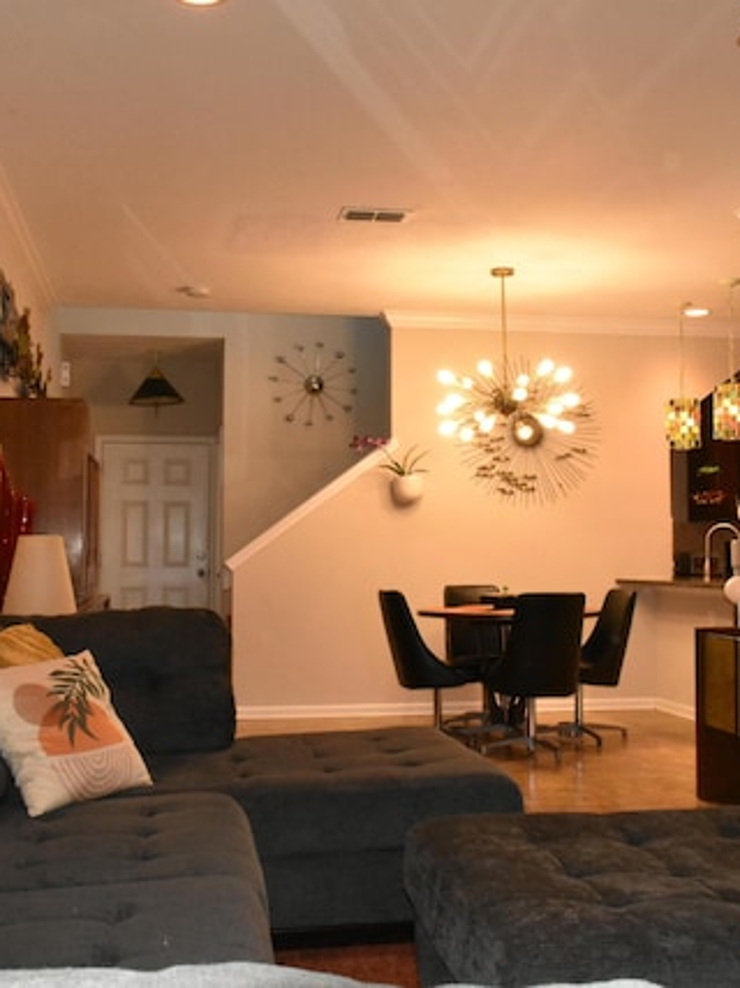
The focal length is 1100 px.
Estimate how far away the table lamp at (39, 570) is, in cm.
393.0
